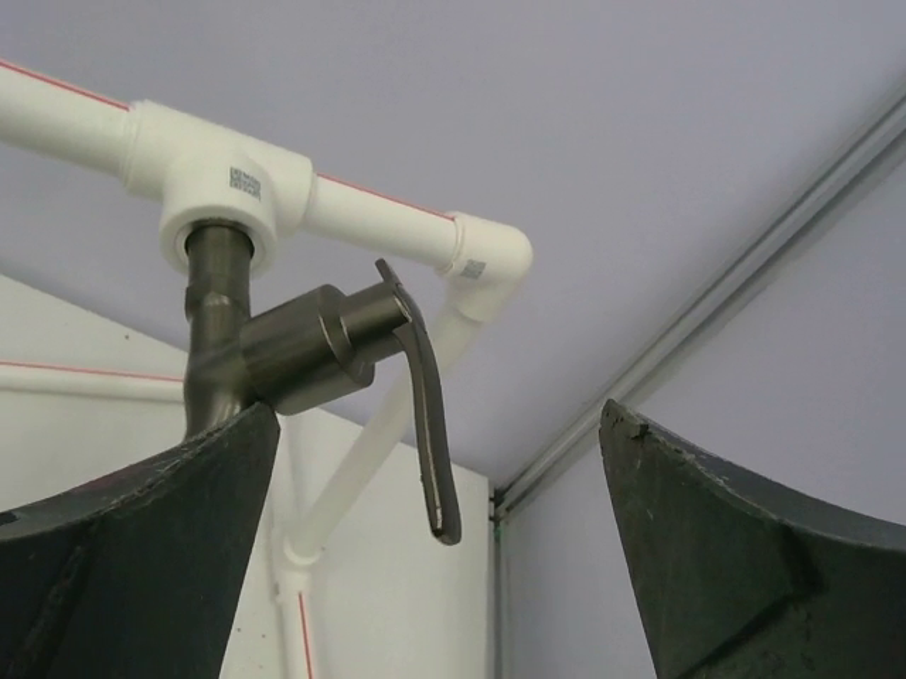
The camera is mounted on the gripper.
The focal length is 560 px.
[INFO] the dark grey faucet @ column 293, row 357 forward offset from the fingertips along the gripper's pointing direction: 0.8 centimetres
[INFO] the dark grey faucet @ column 293, row 357 side relative to gripper (left/right): Left
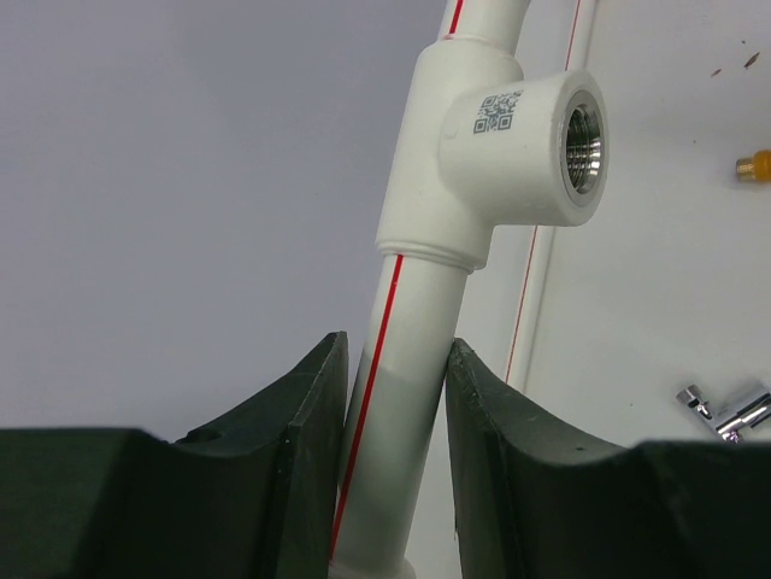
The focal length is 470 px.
[INFO] the white pipe @ column 525, row 325 forward offset from the fingertips along the gripper's pointing direction: 23.5 centimetres
[INFO] the white pipe @ column 525, row 325 side relative to gripper (left/right): Right
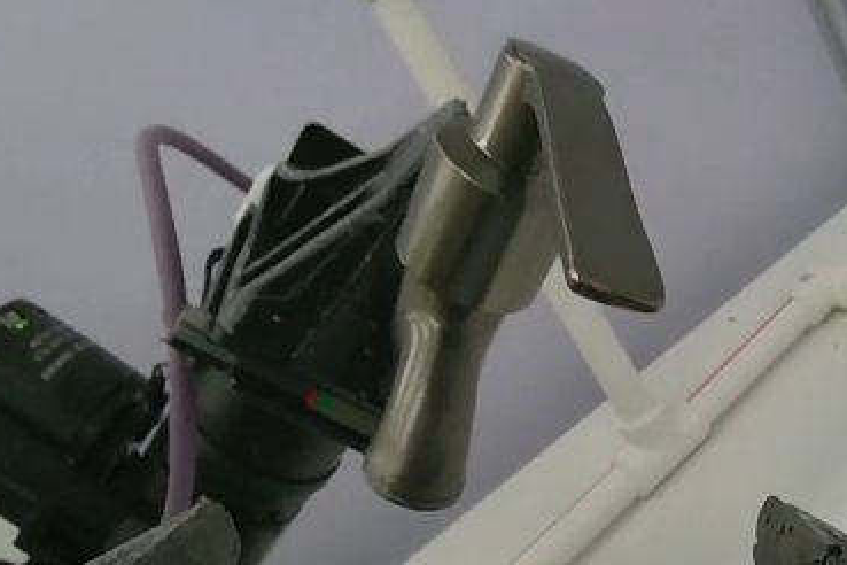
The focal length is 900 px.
[INFO] the dark grey faucet @ column 526, row 182 forward offset from the fingertips along the gripper's pointing direction: 4.7 centimetres
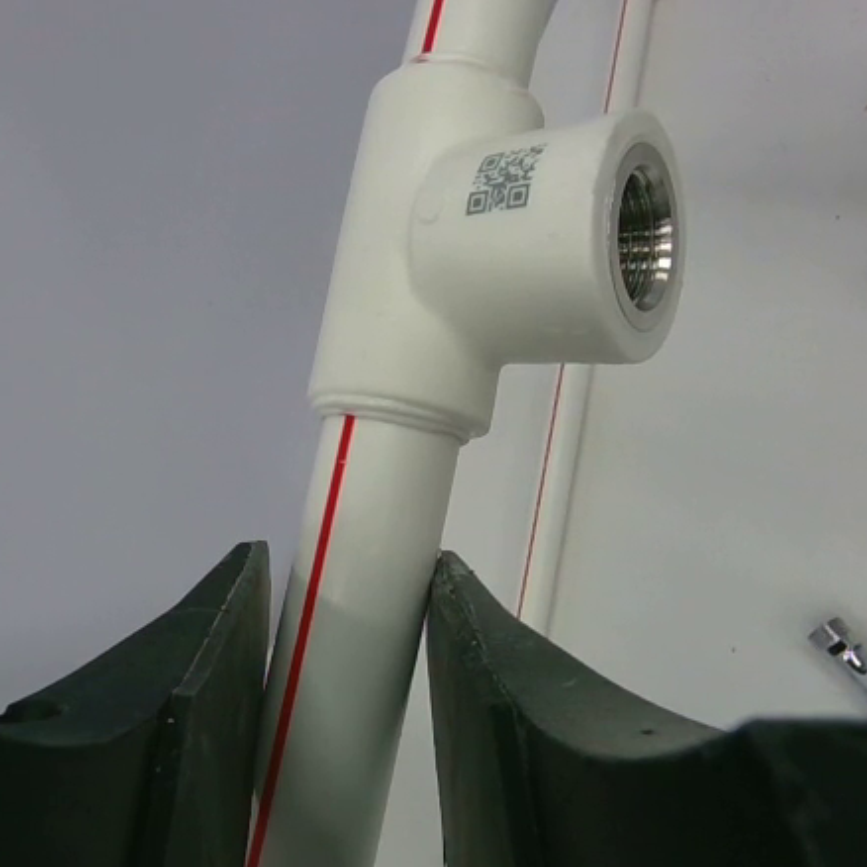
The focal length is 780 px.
[INFO] the white pipe @ column 543, row 559 forward offset from the fingertips along the gripper's pointing direction: 22.0 centimetres
